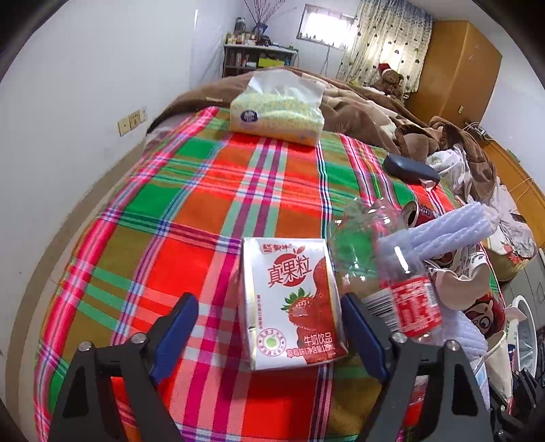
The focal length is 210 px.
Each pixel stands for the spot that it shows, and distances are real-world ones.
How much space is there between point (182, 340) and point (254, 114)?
0.905ft

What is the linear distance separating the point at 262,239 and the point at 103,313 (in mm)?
122

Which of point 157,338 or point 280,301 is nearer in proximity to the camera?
point 157,338

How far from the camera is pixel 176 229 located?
15.5 cm

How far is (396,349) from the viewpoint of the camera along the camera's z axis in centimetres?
6.2

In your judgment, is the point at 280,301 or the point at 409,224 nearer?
the point at 280,301

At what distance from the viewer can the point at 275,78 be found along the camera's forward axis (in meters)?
0.26

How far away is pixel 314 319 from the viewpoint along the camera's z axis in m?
0.10

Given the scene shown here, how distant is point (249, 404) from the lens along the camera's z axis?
0.09m

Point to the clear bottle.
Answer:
(405, 279)

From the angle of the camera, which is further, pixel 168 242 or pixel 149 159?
pixel 149 159

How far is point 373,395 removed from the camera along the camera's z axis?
9.9cm

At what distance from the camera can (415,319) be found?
8.1 cm

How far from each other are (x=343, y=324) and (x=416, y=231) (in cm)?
10.6

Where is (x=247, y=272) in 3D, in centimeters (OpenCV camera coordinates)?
(-1.2, 1.7, 10.4)

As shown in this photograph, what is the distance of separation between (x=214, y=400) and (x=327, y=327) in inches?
3.02

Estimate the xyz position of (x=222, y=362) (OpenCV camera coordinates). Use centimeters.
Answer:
(-2.8, 7.3, 10.5)

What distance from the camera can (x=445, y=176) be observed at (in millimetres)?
490
